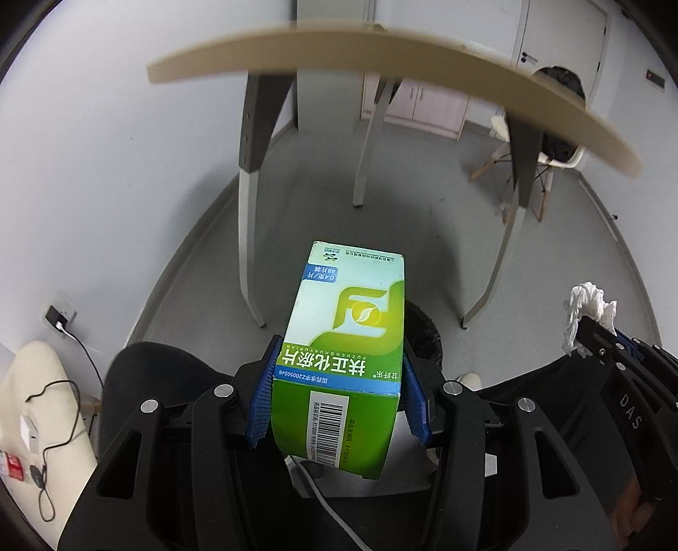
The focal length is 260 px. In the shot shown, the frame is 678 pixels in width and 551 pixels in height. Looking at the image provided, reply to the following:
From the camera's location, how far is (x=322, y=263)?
0.392 feet

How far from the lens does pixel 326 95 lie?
52.95 inches

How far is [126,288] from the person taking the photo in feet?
2.069

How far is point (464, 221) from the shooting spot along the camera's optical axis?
3.660 ft

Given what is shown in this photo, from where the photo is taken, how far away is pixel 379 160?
54.56 inches

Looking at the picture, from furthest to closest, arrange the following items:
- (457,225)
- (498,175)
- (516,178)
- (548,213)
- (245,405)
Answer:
(498,175), (548,213), (457,225), (516,178), (245,405)

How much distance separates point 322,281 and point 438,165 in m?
1.606

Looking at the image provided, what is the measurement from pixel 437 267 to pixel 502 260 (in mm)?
428

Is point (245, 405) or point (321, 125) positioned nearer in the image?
point (245, 405)

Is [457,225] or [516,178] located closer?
[516,178]

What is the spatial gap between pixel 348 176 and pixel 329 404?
1.315 meters

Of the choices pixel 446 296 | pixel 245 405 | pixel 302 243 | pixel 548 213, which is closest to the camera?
pixel 245 405

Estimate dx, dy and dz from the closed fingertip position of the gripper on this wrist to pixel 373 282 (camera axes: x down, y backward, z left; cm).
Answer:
(-3.3, 1.7, -1.7)

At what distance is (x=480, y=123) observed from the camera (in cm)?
188.4

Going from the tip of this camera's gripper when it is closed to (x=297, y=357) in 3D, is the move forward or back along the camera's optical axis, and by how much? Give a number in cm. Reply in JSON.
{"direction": "back", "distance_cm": 3.9}

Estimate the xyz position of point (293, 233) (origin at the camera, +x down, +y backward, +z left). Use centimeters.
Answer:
(-18.0, -101.9, 17.1)

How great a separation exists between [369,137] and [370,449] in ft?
2.957

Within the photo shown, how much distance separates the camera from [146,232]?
680 millimetres

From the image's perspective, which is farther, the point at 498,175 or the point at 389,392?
the point at 498,175

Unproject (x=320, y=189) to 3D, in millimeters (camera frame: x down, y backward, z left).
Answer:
(-423, -1191, 76)

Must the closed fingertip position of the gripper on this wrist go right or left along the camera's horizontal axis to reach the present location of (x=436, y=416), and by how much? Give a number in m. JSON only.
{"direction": "right", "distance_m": 0.031}

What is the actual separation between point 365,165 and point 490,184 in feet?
3.169

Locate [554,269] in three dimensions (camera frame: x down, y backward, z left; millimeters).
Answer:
(-47, -981, -1111)

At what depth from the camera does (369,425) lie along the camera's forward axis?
0.272ft

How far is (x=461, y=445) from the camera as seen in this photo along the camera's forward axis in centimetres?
5.1

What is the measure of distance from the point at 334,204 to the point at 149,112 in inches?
33.31

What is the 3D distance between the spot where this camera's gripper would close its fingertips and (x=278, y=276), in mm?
794
